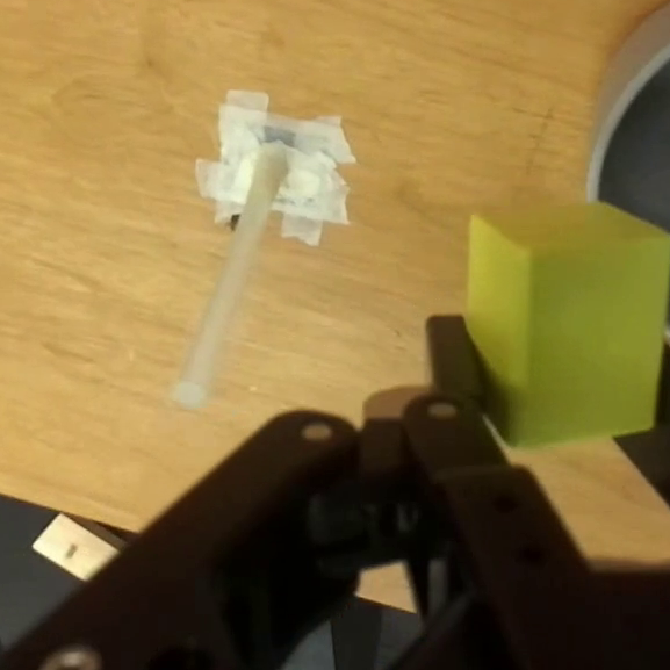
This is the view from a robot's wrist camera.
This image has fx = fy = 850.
Input: Width across the yellow block located at 590,329, please.
Output: 3.2 centimetres
Input: How far does the yellow block located at 590,329 lie from the point of view of this shot?
Output: 13.2 centimetres
